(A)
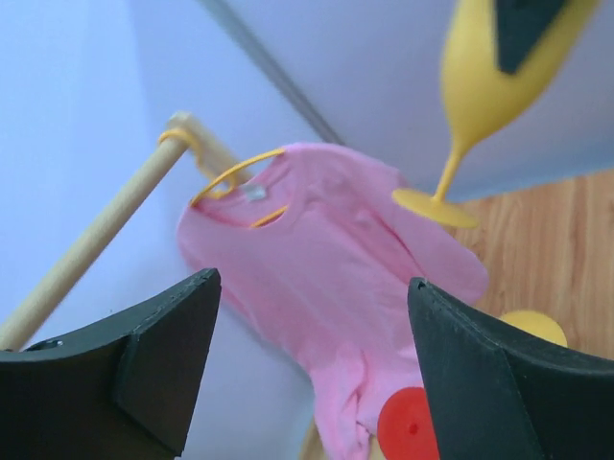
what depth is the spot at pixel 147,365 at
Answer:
8.8 cm
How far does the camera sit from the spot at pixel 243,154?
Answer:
80.2 cm
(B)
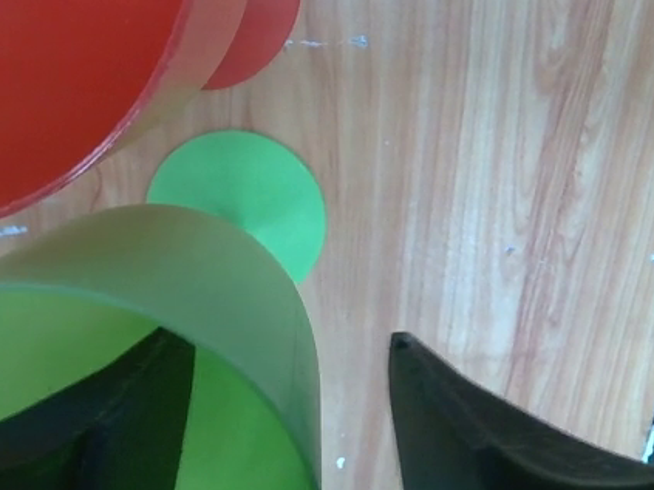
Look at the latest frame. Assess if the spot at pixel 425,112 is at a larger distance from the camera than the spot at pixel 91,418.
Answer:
Yes
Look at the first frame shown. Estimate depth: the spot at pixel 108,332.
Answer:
8.3 cm
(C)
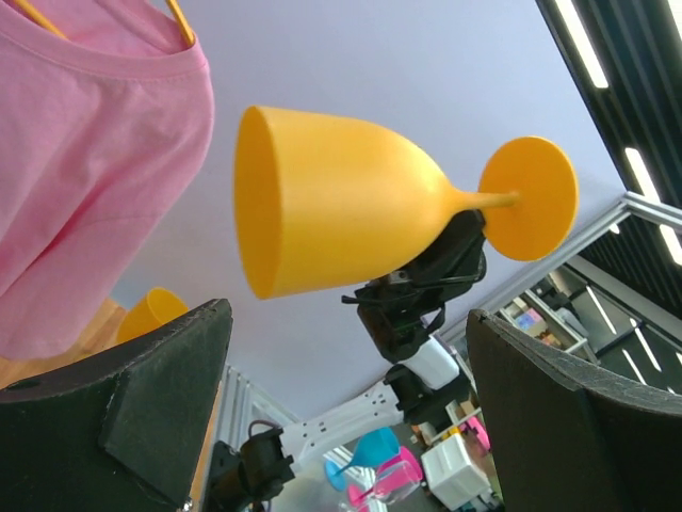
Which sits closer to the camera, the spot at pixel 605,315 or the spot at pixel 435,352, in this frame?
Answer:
The spot at pixel 435,352
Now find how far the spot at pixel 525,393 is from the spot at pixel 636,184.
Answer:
382.2 cm
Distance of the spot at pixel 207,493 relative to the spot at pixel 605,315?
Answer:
480.0 cm
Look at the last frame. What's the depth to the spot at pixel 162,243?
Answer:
80.6 cm
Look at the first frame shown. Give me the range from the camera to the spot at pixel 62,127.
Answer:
58.6 cm
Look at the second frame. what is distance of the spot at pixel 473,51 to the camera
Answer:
22.6 cm
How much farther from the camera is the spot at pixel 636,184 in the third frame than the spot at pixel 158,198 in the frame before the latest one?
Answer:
292.9 cm
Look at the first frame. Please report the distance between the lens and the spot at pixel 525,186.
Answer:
79.4 cm
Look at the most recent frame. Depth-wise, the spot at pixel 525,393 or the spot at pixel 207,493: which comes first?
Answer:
The spot at pixel 525,393
